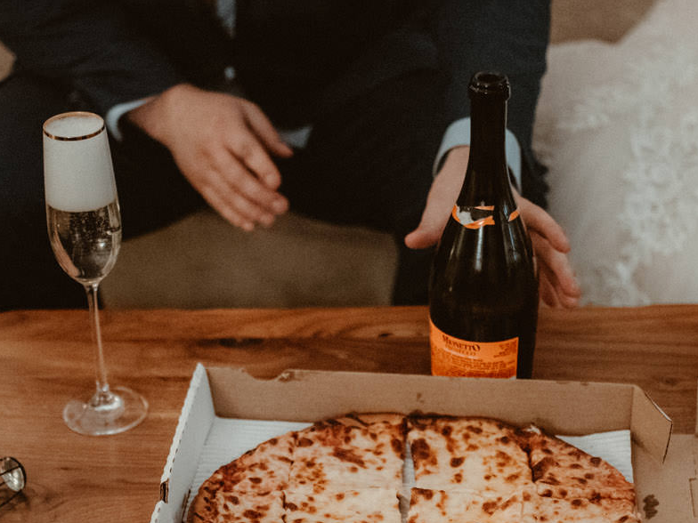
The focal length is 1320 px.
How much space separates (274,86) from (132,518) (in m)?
0.92

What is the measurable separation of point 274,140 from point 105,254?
0.52 m

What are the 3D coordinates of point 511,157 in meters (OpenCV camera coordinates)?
(0.17, -0.11, 1.41)

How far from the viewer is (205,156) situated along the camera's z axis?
5.11 ft

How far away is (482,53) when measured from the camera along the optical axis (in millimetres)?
1570

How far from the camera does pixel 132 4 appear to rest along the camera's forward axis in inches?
69.1

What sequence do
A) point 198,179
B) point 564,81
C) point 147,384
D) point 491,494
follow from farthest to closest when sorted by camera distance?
point 564,81 > point 198,179 > point 147,384 > point 491,494

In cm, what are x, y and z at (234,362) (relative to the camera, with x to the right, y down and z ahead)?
(-11, 9, 122)

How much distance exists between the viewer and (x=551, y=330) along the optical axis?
1248mm

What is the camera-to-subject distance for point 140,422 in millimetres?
1140

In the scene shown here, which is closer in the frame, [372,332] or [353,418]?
[353,418]

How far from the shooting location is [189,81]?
180 cm

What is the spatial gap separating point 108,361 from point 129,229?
1.91 ft

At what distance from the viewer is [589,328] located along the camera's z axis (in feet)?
4.09

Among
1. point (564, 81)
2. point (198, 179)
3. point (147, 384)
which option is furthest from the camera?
point (564, 81)

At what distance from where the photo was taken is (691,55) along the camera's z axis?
1.83 meters

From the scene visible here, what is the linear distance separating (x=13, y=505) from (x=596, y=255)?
2.71ft

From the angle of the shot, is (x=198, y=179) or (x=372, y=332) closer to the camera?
(x=372, y=332)

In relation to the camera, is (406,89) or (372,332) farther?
(406,89)

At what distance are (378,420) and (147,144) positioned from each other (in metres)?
0.80

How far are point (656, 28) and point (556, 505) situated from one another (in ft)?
3.66

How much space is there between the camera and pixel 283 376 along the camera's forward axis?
3.42 feet

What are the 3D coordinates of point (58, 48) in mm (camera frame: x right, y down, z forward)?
(-365, -265, 1712)
